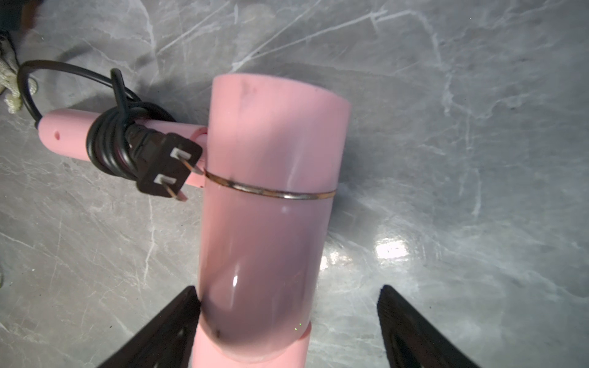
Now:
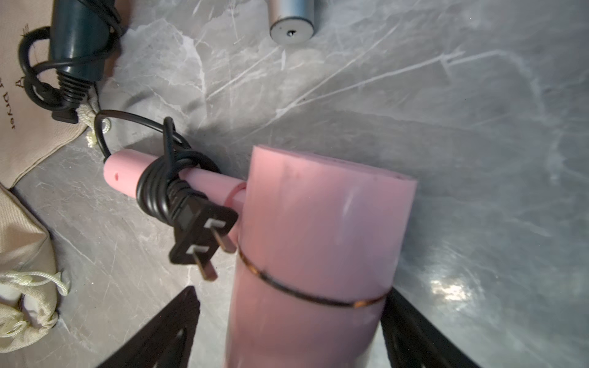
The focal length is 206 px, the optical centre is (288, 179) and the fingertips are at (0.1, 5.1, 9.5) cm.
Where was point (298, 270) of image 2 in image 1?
[260, 173]
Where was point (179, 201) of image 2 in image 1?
[140, 140]
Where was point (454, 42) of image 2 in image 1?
[379, 2]
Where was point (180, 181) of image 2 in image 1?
[138, 125]
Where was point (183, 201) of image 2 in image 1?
[145, 138]
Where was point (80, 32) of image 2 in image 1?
out of view
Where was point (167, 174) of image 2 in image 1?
[122, 120]
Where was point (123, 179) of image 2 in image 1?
[66, 138]
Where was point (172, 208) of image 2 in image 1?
[132, 149]
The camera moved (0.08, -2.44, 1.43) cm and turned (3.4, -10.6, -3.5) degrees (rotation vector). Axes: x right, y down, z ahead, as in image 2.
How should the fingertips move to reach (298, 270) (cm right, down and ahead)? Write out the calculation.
In image 1: (260, 173)
Lens distortion: small
Without the rotation = (260, 173) rotated by (-3.4, 10.6, 3.5) degrees = (298, 185)
Disparity in y = 185 − 270 = -85 px
Pixels from centre = 185 − 179 = 6 px
Depth = (focal length × move down − pixels from centre × move ahead) / disparity = (206 × (-2.44) − 6 × 1.43) / (-85) = (-502.64 − 8.58) / (-85) = -511.22 / (-85) = 6.0 cm
Right of the camera ≈ 0.3 cm
Down from the camera ≈ 2.5 cm
From the fingertips = (right, down, depth) − fingertips = (0.3, 2.5, 6.0) − (0.1, 5.1, 9.5) = (0.2, -2.6, -3.5) cm
Would closing now pinch that exact spot? no
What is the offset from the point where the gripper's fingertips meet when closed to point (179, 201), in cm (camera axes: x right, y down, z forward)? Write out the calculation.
In image 1: (140, 140)
Lens distortion: small
Without the rotation = (140, 140) rotated by (-3.4, 10.6, 3.5) degrees = (195, 149)
Disparity in y = 149 − 201 = -52 px
Pixels from centre = 149 − 179 = -30 px
Depth = (focal length × move down − pixels from centre × move ahead) / disparity = (206 × (-2.44) − (-30) × 1.43) / (-52) = (-502.64 − (-42.9)) / (-52) = -459.74 / (-52) = 8.8 cm
Right of the camera = (x − centre x) × depth / focal length = (179 − 288) × 8.8 / 206 = -4.7 cm
Down from the camera = (y − centre y) × depth / focal length = (201 − 179) × 8.8 / 206 = 0.9 cm
From the fingertips = (right, down, depth) − fingertips = (-4.7, 0.9, 8.8) − (0.1, 5.1, 9.5) = (-4.8, -4.2, -0.7) cm
Would closing now pinch that exact spot? no
